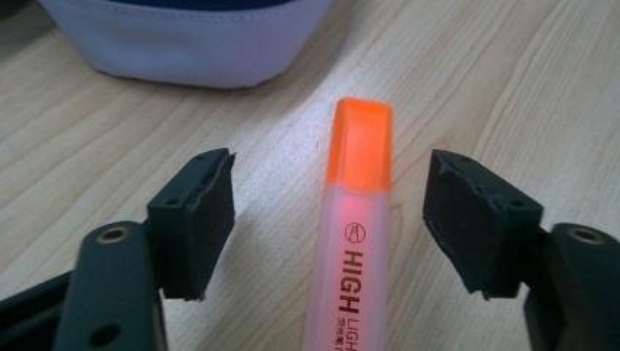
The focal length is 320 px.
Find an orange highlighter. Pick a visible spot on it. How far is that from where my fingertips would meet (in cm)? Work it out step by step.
Where the fingertips would meet: at (338, 181), depth ≈ 11.2 cm
Orange highlighter: at (347, 310), depth ≈ 9.7 cm
Ahead = object depth − fingertip depth = 9.7 − 11.2 = -1.5 cm
Right of the fingertips ≈ 0.2 cm
Down from the fingertips ≈ 3.9 cm
Straight-line distance = √(ahead² + right² + down²) = √((-1.5)² + 0.2² + 3.9²) = 4.2 cm
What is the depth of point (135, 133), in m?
0.131
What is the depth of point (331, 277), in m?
0.101
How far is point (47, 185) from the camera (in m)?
0.120
